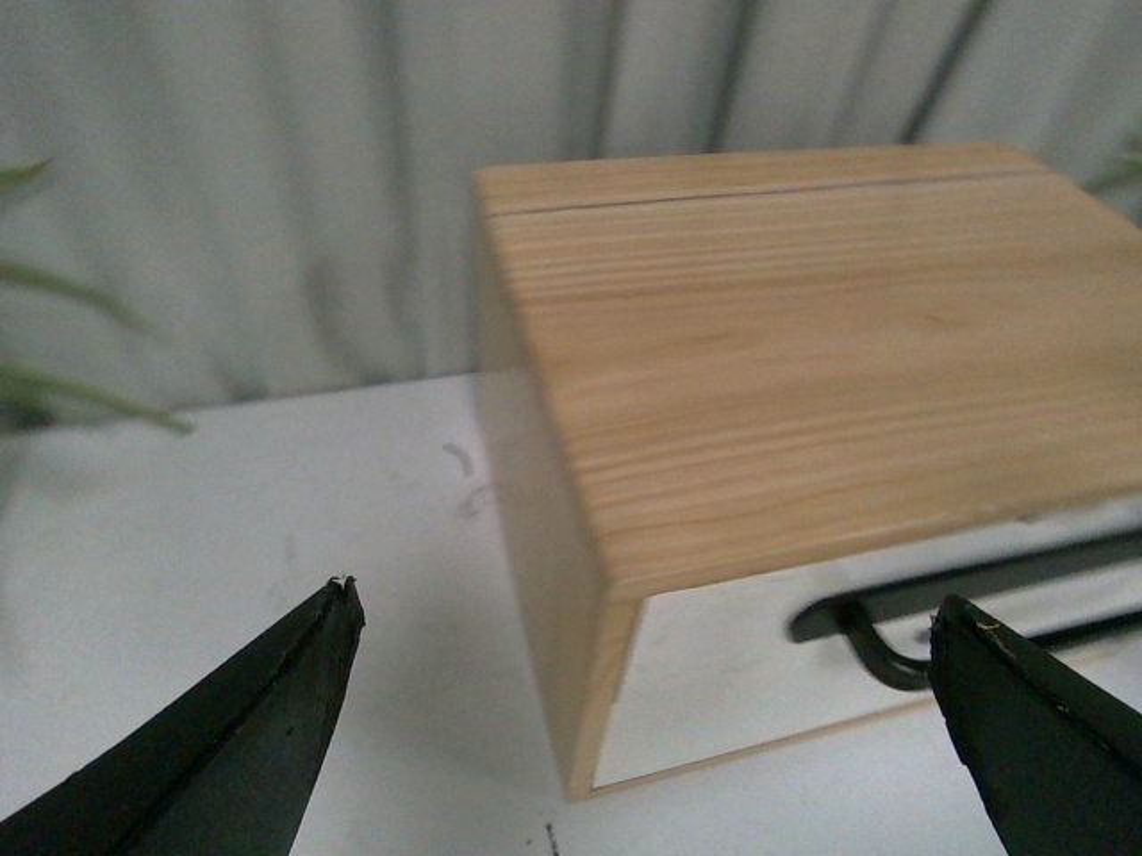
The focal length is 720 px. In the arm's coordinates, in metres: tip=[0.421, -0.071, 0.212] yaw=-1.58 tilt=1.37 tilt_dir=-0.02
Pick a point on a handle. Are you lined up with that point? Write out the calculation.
Handle: at (850, 614)
Spot straight below the gripper: (581, 821)
Offset right in the image ~ 0.101 m
Offset up in the image ~ 0.087 m
Image right, in the arm's axes = (cos(yaw), sin(yaw)) = (cos(-1.58), sin(-1.58)) = (-0.009, -1.000)
Image up, in the arm's axes = (-sin(yaw), cos(yaw)) = (1.000, -0.009)
Move = offset right * image right + offset up * image up = 0.101 * (-0.009, -1.000) + 0.087 * (1.000, -0.009) = (0.086, -0.102) m
Target = tip + move = (0.421, -0.071) + (0.086, -0.102) = (0.507, -0.173) m
Distance to move = sqrt(0.086**2 + (-0.102)**2) = 0.133 m
Lined up (within 0.02 m)? 0.133 >= 0.02, so no
